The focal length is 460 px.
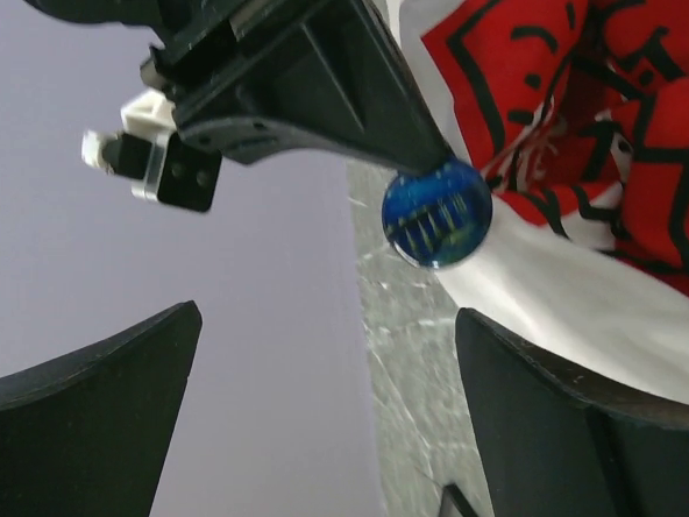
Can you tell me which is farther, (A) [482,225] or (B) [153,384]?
(A) [482,225]

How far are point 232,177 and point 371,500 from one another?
19.86 inches

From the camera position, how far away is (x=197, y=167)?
0.825 ft

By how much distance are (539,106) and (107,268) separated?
1.674ft

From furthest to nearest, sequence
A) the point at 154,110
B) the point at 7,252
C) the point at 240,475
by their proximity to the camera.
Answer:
the point at 240,475
the point at 7,252
the point at 154,110

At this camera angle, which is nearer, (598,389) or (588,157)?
(598,389)

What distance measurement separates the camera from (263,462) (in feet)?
1.988

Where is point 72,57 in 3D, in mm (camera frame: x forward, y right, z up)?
(538, -323, 239)

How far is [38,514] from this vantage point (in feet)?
0.241

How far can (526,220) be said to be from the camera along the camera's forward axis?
0.574 feet

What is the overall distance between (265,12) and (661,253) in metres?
0.196

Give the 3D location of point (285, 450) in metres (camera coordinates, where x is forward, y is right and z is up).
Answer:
(0.618, -0.080, -0.262)

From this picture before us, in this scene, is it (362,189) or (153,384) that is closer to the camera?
(153,384)

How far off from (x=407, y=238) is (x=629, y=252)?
4.50 inches

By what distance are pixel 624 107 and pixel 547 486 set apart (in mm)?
201

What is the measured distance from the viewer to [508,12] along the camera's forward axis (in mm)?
202

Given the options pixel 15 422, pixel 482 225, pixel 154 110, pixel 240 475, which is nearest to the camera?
pixel 15 422

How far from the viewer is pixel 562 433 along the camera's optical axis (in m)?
0.076

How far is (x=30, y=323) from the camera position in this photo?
1.676 feet

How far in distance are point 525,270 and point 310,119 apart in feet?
0.347

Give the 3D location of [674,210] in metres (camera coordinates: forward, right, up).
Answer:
(0.197, 0.144, 0.021)

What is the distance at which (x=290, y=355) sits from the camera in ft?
2.056

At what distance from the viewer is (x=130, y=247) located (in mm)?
555
